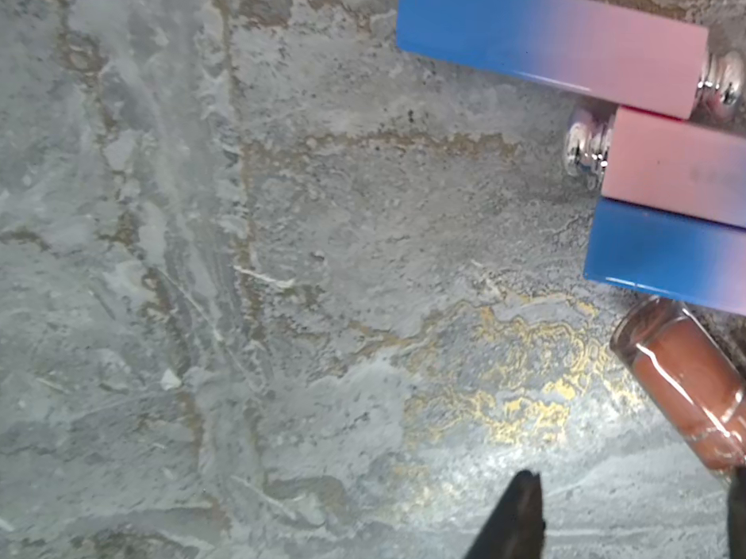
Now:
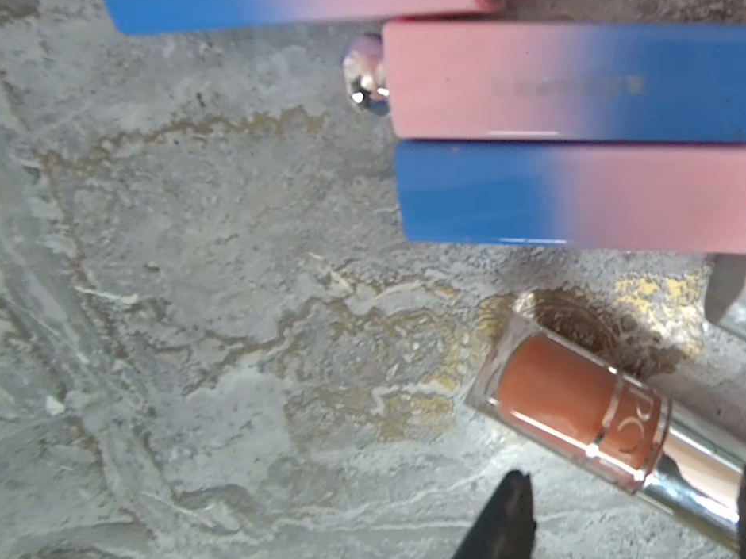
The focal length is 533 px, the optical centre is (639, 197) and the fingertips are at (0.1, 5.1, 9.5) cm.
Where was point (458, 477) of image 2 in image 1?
[556, 485]
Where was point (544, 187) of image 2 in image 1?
[710, 257]
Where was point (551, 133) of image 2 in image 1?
[727, 219]
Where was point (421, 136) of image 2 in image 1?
[623, 199]
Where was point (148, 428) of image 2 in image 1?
[261, 411]
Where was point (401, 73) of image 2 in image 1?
[621, 149]
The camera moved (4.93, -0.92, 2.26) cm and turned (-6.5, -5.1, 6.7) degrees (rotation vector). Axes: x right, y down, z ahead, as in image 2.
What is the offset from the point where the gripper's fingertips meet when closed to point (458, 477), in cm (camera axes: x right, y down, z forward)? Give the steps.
In image 1: (556, 485)
Lens distortion: small
Without the rotation = (556, 485) rotated by (6.5, 5.1, -6.7) degrees = (636, 414)
Disparity in x = 636 − 458 = 178 px
Pixels from centre = 636 − 639 = -3 px
Depth = (focal length × move right − pixels from centre × move ahead) / disparity = (533 × 4.93 − (-3) × 2.26) / 178 = (2627.69 − (-6.78)) / 178 = 2634.47 / 178 = 14.8 cm
Right of the camera ≈ -5.0 cm
Down from the camera ≈ 7.3 cm
Offset = (right, down, depth) − fingertips = (-5.0, 7.3, 14.8) − (0.1, 5.1, 9.5) = (-5.1, 2.2, 5.3) cm
Between the fingers? no
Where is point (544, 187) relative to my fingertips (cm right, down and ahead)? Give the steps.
In image 1: (710, 257)
Lens distortion: small
Without the rotation = (710, 257) rotated by (6.5, 5.1, -6.7) degrees = (761, 185)
Disparity in x = 761 − 544 = 217 px
Pixels from centre = 761 − 639 = 122 px
Depth = (focal length × move right − pixels from centre × move ahead) / disparity = (533 × 4.93 − 122 × 2.26) / 217 = (2627.69 − 275.72) / 217 = 2351.97 / 217 = 10.8 cm
Right of the camera = (x − centre x) × depth / focal length = (544 − 639) × 10.8 / 533 = -1.9 cm
Down from the camera = (y − centre y) × depth / focal length = (187 − 197) × 10.8 / 533 = -0.2 cm
Offset = (right, down, depth) − fingertips = (-1.9, -0.2, 10.8) − (0.1, 5.1, 9.5) = (-2.0, -5.3, 1.3) cm
Between the fingers? no
